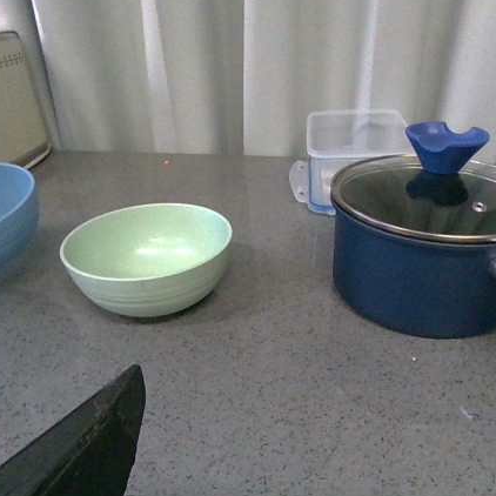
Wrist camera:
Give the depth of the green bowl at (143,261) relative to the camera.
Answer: 430 millimetres
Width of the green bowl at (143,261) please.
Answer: 123 millimetres
